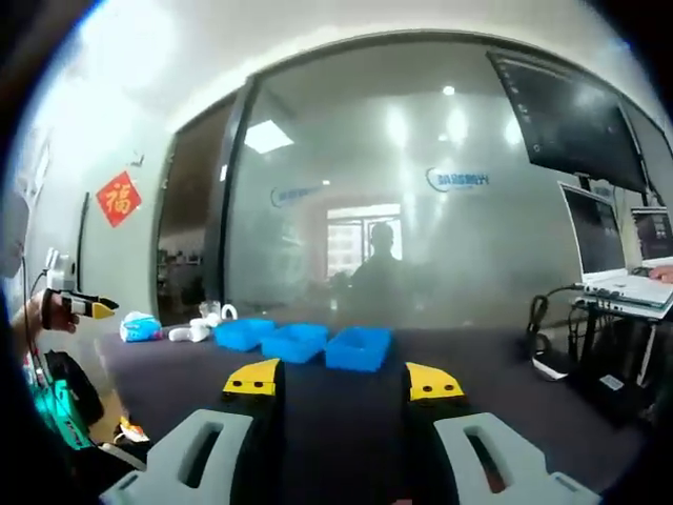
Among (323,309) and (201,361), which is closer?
(201,361)

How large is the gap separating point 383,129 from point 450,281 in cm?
63.7

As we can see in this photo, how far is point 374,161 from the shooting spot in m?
0.789

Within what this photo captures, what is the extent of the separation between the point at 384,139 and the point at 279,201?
50.8 centimetres

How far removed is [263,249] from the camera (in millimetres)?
918

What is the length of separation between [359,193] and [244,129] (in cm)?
82.8

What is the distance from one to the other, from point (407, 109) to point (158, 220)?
6.141ft

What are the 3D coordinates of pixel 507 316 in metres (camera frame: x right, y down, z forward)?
(0.564, 0.198, 0.628)

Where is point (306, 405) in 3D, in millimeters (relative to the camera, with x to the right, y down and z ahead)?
(-63, 217, 278)

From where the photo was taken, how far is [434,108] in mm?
723

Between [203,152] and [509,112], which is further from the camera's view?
[203,152]

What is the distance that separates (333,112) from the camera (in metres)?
0.851

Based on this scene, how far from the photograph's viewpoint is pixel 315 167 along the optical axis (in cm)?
86.0

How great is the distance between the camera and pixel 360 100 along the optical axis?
2.681ft

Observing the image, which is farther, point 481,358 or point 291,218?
point 291,218

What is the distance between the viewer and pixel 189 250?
1.190 m

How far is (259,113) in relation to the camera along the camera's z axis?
99.2 centimetres

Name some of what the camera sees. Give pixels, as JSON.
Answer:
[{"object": "laptop", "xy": [620, 262]}, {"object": "wall monitor", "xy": [568, 117]}]
